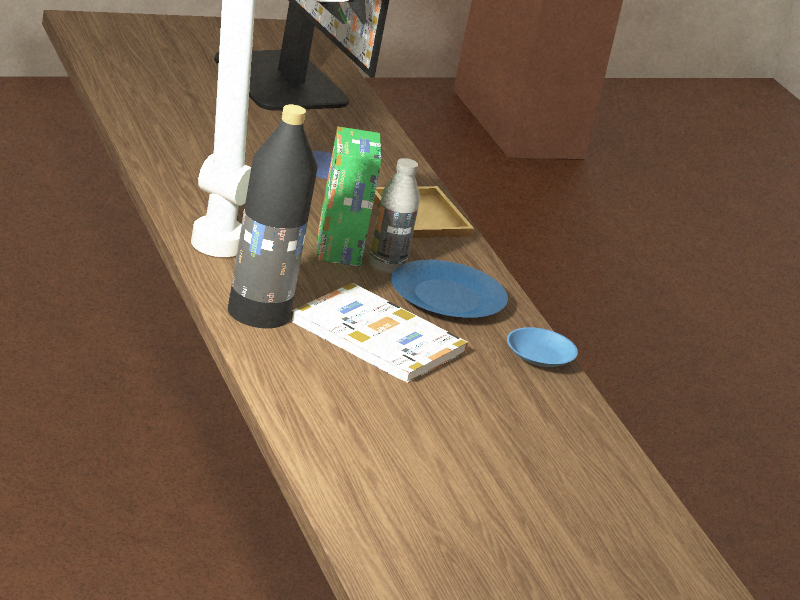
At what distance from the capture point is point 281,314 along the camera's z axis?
10.878ft

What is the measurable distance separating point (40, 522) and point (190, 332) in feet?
2.654

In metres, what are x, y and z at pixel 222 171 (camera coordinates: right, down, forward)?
(-0.251, -0.182, 3.420)

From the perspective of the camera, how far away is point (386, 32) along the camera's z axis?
251.00 inches

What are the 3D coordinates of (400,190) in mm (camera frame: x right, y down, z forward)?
(1, -158, 3475)

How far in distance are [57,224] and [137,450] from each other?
36.31 inches

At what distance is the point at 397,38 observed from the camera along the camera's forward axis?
6398 millimetres

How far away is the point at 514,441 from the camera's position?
3167 mm

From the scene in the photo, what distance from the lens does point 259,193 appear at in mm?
3228

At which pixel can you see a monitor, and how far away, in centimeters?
(294, 65), 404.4 centimeters

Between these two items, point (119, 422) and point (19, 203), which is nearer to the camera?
point (119, 422)

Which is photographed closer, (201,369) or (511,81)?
(201,369)

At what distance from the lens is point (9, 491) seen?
439.2cm

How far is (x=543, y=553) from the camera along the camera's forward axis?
2943 mm

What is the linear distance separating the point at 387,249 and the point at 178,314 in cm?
164.4

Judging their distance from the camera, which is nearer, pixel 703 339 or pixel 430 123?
pixel 703 339

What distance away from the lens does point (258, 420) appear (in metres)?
3.098

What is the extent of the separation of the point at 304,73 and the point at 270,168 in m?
0.878
